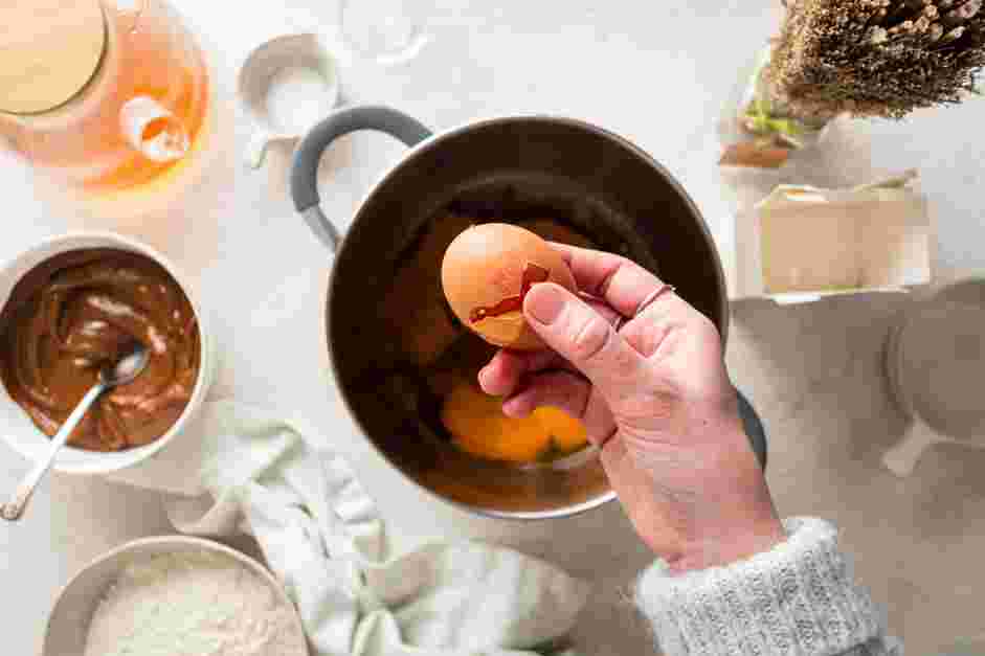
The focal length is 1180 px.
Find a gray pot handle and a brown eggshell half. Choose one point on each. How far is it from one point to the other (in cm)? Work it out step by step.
Gray pot handle: at (325, 140), depth ~ 51.5 cm
Brown eggshell half: at (497, 278), depth ~ 44.5 cm
Offset in the image plane ~ 9.8 cm
Depth offset = 51.5 - 44.5 = 7.0 cm
Straight-line distance = sqrt(offset in the image plane**2 + depth offset**2) = sqrt(9.8**2 + 7.0**2) = 12.0 cm
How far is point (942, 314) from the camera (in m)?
0.577
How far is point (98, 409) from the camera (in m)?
0.562
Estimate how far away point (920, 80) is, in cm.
46.6
